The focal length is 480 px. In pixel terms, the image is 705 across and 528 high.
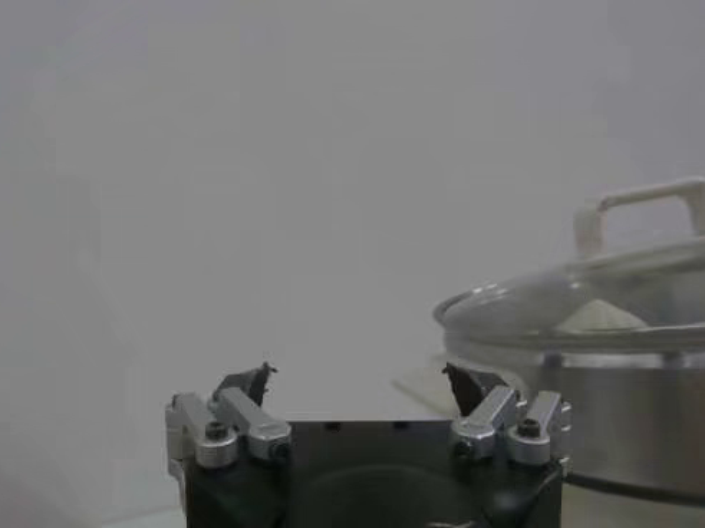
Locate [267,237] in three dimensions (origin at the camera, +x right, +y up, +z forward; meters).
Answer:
(-0.109, 0.034, 0.604)

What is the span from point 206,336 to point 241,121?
0.277 meters

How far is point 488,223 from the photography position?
647 millimetres

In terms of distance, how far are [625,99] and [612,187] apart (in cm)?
12.5

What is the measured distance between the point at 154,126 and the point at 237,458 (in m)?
0.528

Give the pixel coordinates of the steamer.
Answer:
(677, 418)

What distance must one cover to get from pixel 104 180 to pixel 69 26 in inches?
7.30

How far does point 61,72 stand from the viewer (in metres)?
0.556

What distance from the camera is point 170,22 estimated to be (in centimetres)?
57.3

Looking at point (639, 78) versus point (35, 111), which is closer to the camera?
point (35, 111)

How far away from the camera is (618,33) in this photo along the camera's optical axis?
2.225ft

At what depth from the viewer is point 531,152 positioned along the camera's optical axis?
0.656m

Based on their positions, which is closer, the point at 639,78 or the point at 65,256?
the point at 65,256

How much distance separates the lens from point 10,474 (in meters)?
0.569

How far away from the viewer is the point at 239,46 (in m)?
0.588

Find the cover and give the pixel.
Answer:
(648,274)

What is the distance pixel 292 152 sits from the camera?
1.983 feet

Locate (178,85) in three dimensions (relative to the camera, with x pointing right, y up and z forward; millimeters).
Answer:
(-215, 221, 579)
